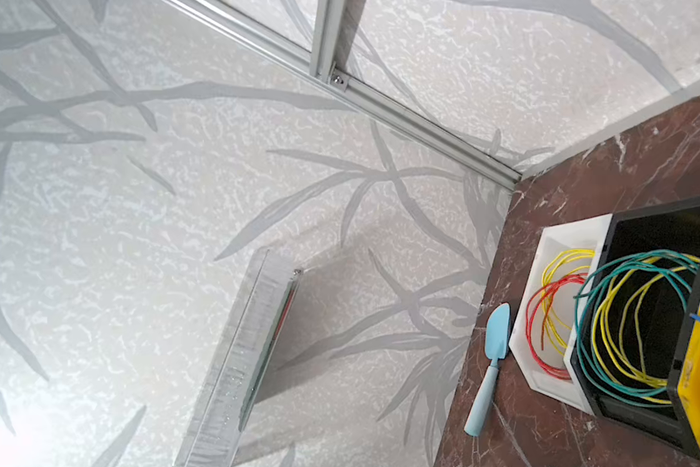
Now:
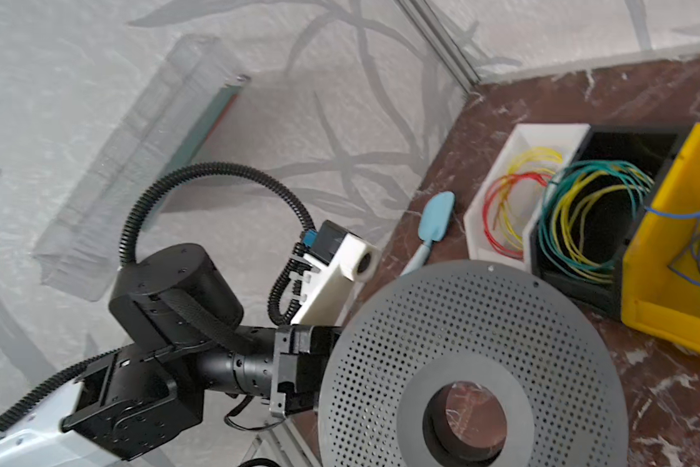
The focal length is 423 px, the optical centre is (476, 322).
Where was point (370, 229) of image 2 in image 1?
[447, 353]
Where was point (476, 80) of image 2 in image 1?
[517, 177]
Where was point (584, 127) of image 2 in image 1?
[607, 218]
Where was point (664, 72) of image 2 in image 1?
[699, 112]
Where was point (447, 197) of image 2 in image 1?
[504, 310]
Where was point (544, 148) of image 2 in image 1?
[574, 248]
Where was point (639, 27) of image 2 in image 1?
[658, 74]
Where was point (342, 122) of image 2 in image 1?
[399, 265]
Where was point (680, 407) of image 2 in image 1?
out of view
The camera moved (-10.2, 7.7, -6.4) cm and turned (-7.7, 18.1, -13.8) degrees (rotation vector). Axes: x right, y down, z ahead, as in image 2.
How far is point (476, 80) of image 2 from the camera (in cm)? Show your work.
In image 1: (517, 177)
Lens distortion: small, but non-square pixels can throw off triangulation
Depth by eye ≈ 88.3 cm
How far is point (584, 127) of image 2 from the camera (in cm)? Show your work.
In image 1: (607, 218)
Lens distortion: small, but non-square pixels can throw off triangulation
Depth by eye ≈ 48.9 cm
